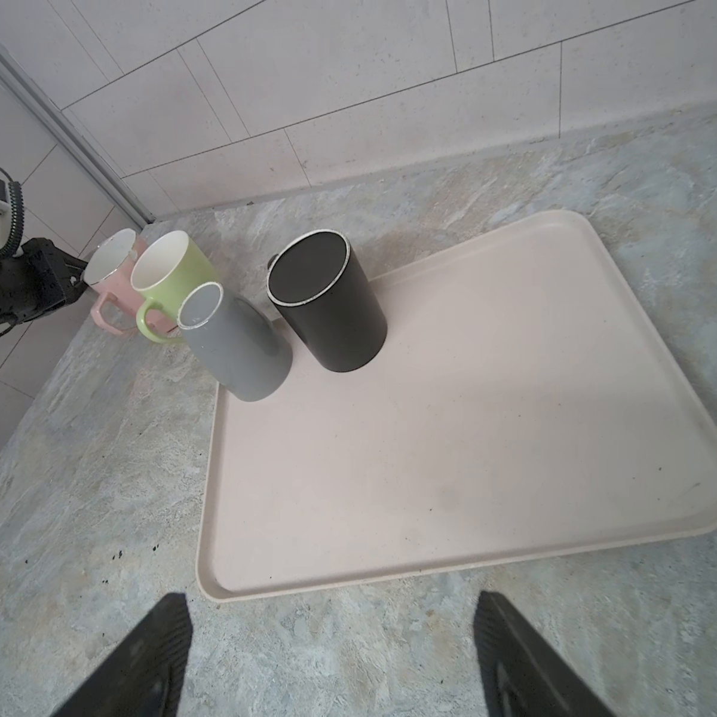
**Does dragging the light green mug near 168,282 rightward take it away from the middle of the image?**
No

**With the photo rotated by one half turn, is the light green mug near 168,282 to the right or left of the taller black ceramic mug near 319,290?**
Right

